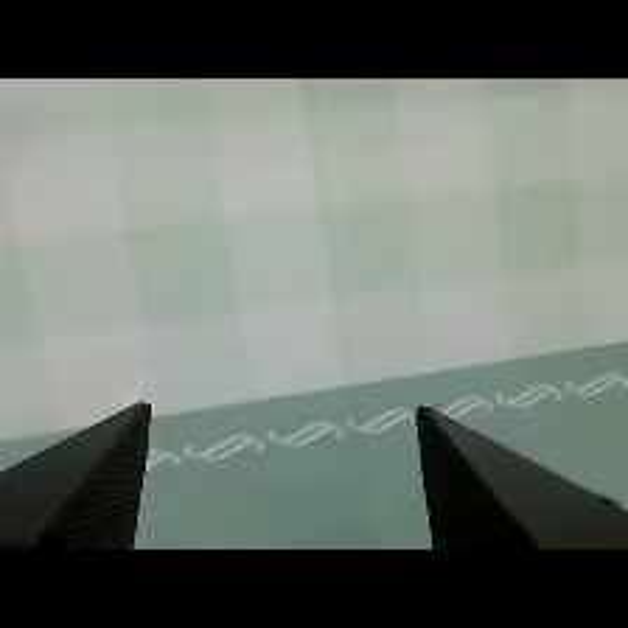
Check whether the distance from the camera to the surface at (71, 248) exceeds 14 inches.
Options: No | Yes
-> No
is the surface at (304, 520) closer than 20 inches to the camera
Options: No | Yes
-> Yes
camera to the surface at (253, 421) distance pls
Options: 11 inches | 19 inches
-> 11 inches
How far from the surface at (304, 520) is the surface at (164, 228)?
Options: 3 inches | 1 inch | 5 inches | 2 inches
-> 5 inches
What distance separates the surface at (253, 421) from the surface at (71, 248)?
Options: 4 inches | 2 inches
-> 4 inches
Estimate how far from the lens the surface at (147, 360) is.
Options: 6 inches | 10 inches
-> 10 inches
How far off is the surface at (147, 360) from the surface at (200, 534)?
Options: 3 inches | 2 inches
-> 3 inches
